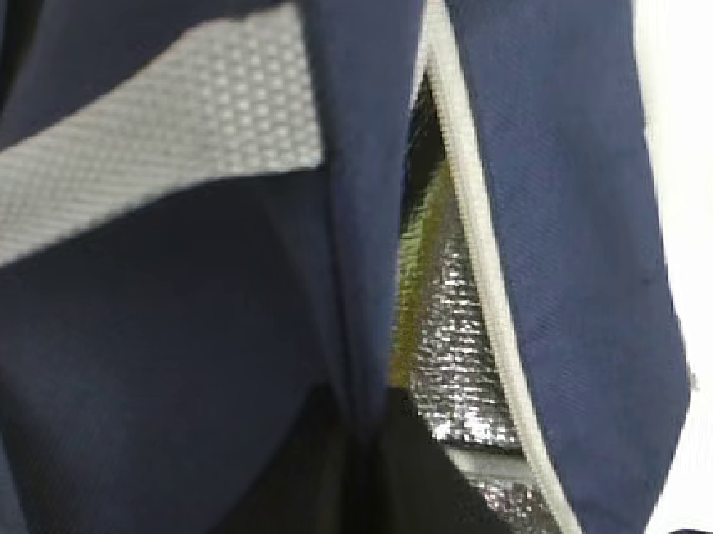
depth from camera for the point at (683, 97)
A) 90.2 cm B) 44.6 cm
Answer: B
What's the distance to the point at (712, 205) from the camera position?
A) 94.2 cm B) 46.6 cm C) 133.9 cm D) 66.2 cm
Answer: B
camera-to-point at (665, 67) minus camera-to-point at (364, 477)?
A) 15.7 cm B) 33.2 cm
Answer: B
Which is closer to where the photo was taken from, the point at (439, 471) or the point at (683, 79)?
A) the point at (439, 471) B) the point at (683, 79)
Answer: A
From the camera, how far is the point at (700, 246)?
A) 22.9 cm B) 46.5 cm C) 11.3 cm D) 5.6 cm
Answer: B
